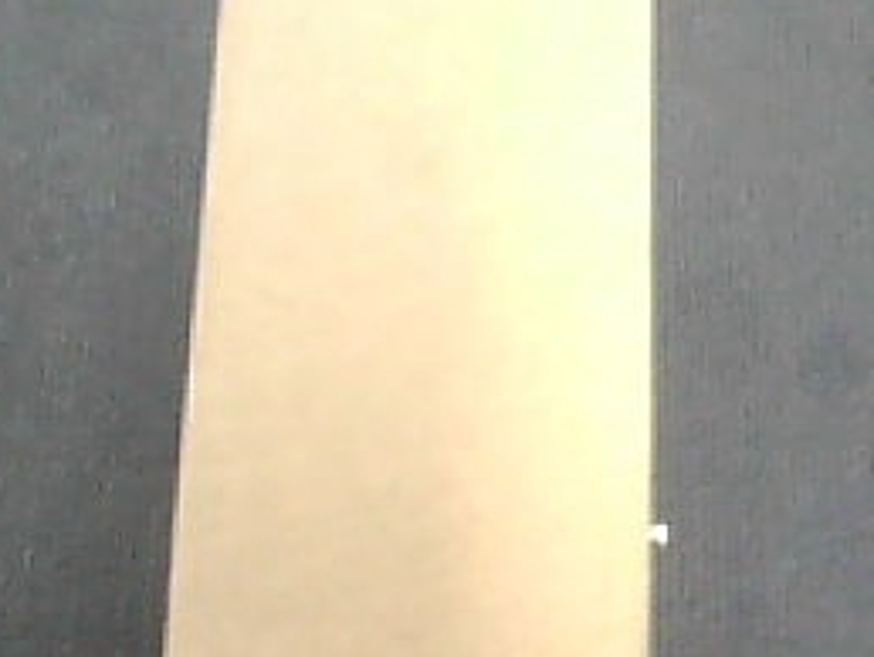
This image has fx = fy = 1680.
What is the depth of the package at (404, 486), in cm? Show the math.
True size ≈ 5.1 cm
Edges: (180, 466), (652, 510)
Size in pixels = √((652 − 180)² + (510 − 466)²) = 474 px
Distance from the camera = focal length × true size / size in pixels = 1680 × 5.1 / 474 = 18.1 cm
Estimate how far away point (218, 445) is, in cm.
18.2
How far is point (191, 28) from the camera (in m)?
0.381
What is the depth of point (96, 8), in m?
0.382
